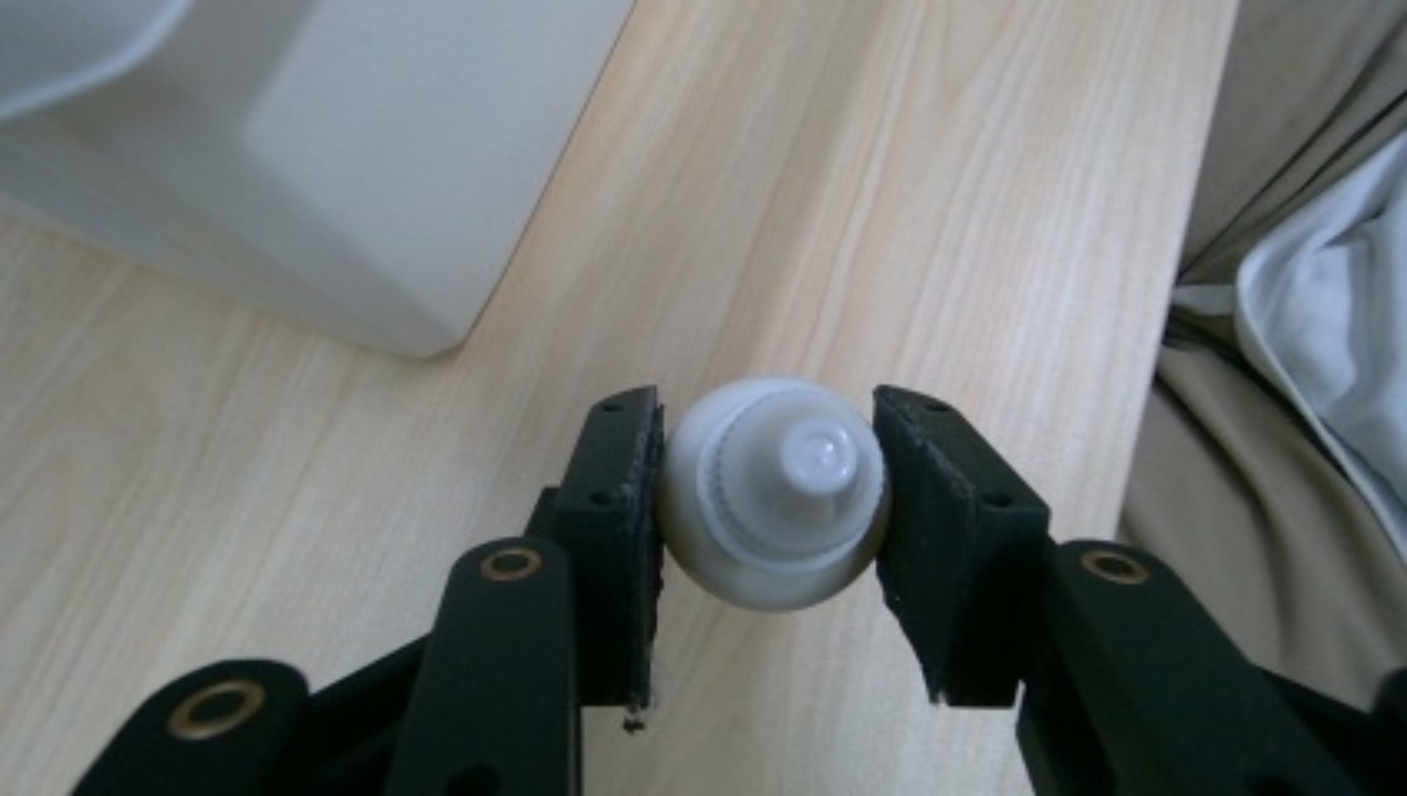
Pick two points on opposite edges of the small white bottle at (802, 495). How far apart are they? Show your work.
True size ≈ 2.9 cm
Opposite edges: (662, 495), (887, 495)
Apparent size = 887 - 662 = 225 px
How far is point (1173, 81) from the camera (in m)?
0.20
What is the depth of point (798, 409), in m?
0.09
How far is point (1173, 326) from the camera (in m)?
0.30
